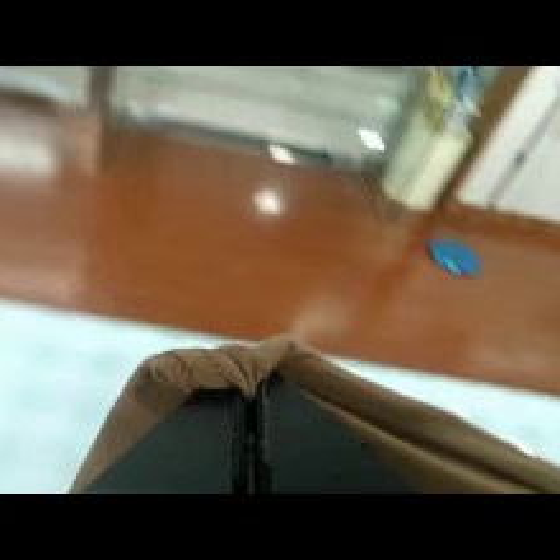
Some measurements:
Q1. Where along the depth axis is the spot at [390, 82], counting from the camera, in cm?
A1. Approx. 139.6 centimeters

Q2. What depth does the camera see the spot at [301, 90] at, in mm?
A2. Approx. 1387 millimeters

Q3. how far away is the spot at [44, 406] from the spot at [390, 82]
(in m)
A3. Approx. 1.055 meters

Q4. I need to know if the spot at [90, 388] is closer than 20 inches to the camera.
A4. No

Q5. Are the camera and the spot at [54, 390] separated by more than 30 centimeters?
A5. Yes

